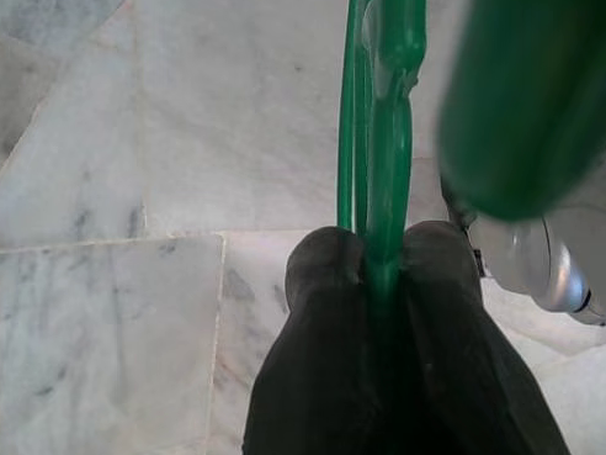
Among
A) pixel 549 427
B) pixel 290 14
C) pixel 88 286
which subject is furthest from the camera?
pixel 88 286

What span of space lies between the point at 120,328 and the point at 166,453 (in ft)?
0.675

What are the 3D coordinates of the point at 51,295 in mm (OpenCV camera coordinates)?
(-345, 93, 703)

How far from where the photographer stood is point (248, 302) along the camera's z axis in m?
0.677

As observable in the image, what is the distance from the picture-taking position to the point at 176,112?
62.7 centimetres

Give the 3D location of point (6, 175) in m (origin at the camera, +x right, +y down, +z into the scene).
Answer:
(-0.388, -0.068, 0.674)

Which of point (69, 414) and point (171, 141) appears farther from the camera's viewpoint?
point (69, 414)

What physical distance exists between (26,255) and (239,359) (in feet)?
1.057

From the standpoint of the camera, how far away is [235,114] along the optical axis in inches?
24.35

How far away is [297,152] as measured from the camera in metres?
0.620

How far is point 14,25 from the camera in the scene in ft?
2.076

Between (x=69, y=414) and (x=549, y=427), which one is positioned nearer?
(x=549, y=427)

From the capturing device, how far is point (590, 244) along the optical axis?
209 mm

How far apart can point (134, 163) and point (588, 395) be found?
2.242 ft

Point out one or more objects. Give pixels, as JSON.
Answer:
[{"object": "hanger", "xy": [384, 116]}]

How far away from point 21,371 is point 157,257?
0.919 feet

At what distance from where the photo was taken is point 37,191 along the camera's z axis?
67.3 centimetres

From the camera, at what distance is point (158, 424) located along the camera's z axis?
73.4 centimetres
